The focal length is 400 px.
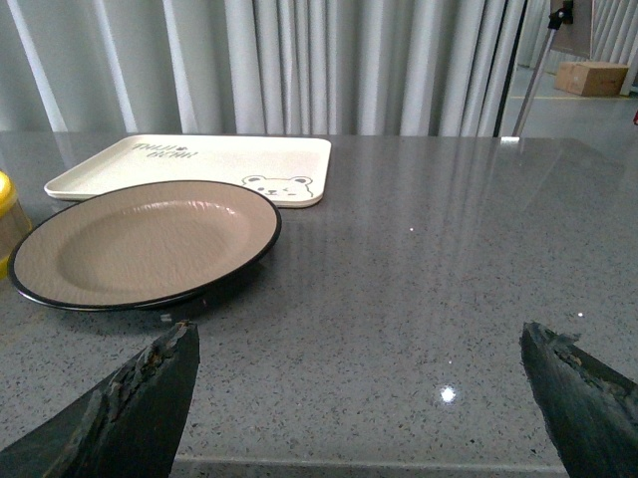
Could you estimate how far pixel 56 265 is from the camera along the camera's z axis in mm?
324

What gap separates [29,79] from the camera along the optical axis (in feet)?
2.589

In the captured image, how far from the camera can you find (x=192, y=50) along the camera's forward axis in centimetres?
73.0

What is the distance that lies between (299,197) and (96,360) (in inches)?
12.32

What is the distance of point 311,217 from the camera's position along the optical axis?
48.7cm

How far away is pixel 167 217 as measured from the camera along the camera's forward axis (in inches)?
16.68

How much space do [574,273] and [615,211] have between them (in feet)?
0.620

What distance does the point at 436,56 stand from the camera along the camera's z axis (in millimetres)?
737

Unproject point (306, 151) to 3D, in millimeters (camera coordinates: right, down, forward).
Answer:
(-23, -161, 696)

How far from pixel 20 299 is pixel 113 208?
116mm

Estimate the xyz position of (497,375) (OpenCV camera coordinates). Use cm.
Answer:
(12.4, 9.2, 27.5)

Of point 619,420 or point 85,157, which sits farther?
point 85,157

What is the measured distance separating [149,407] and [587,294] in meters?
0.390

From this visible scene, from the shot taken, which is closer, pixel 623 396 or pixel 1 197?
pixel 623 396

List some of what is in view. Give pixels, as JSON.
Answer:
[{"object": "cardboard box", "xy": [592, 79]}]

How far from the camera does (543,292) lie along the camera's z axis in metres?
0.357

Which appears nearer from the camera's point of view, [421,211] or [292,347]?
[292,347]

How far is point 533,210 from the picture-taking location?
1.648 feet
